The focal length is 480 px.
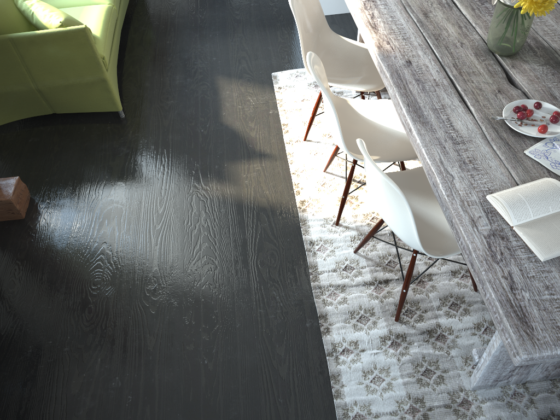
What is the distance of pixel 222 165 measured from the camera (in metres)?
2.75

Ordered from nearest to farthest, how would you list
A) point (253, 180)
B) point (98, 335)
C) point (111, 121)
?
point (98, 335)
point (253, 180)
point (111, 121)

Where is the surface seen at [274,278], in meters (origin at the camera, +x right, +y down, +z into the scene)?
(-0.02, 0.31, 2.22)

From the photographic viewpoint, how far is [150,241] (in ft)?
7.90

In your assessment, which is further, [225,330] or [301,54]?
[301,54]

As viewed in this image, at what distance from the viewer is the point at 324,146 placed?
2.80 m

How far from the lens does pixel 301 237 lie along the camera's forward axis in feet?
7.78

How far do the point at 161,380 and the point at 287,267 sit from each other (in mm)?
731

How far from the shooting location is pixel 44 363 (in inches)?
78.9

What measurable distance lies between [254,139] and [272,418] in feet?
5.32

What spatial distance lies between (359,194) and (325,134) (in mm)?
517

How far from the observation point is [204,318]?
210 centimetres

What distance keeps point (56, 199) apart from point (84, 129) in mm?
607

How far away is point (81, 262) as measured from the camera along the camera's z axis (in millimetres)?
2342

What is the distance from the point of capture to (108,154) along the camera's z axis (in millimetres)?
2870

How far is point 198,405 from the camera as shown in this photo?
72.9 inches

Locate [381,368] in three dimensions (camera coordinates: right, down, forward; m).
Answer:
(0.40, 0.62, 1.90)

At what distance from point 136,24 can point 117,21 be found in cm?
61

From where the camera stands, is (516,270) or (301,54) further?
(301,54)

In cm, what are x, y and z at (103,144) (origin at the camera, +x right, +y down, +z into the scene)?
(-107, -40, 294)

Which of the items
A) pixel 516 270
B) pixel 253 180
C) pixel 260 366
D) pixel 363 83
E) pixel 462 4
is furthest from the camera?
pixel 253 180

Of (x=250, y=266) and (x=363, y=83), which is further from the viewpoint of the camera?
(x=363, y=83)

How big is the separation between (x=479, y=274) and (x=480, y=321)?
0.85m
